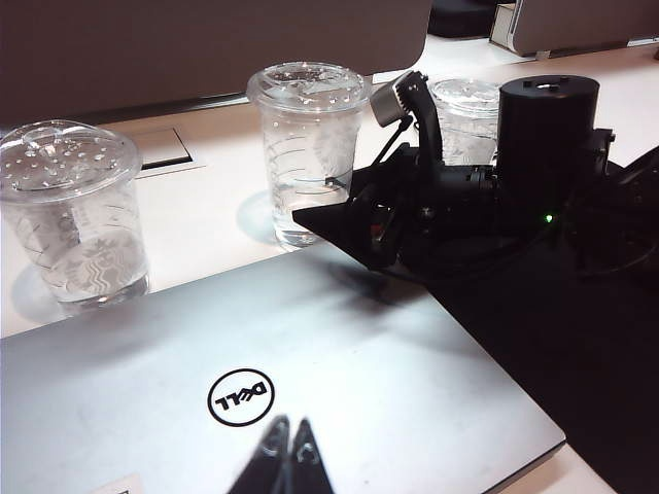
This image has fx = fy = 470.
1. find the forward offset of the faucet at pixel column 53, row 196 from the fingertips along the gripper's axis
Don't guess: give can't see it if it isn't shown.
can't see it
2. Is a laptop visible? Return a boolean.
True
